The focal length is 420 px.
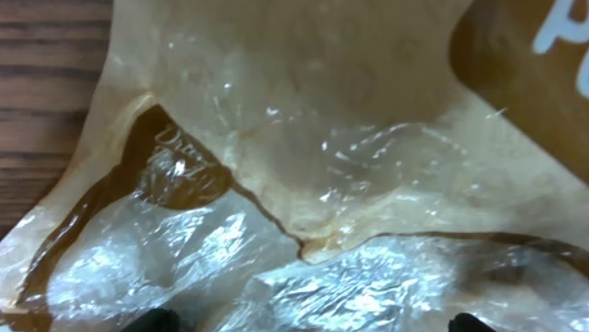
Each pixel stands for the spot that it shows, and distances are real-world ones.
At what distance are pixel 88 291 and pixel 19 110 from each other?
4.2cm

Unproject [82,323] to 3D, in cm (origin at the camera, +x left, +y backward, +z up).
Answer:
(5.0, -9.9, -3.7)

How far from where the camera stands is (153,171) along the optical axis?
0.084 metres

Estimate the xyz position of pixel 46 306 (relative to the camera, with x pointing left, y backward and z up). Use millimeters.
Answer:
(57, -98, -33)

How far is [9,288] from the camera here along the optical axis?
98 mm

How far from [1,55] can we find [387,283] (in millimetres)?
95

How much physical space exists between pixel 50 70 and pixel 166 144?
27mm

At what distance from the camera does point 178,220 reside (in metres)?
0.087

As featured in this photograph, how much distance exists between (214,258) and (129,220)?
19 mm

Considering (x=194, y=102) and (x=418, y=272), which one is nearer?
(x=194, y=102)

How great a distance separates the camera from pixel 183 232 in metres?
0.088

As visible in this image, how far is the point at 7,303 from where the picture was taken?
9.9 cm

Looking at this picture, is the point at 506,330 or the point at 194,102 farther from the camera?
the point at 506,330

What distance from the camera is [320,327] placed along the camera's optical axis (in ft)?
0.346

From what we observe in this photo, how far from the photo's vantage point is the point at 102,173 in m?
0.086

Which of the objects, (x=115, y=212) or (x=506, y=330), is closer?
(x=115, y=212)

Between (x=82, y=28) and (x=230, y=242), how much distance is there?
1.95 inches

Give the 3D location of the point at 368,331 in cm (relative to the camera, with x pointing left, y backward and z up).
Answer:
(-1.9, -10.7, -4.3)

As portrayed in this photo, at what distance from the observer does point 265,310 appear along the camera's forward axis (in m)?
0.101

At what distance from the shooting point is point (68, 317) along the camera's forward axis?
0.323 feet

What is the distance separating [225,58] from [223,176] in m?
0.023
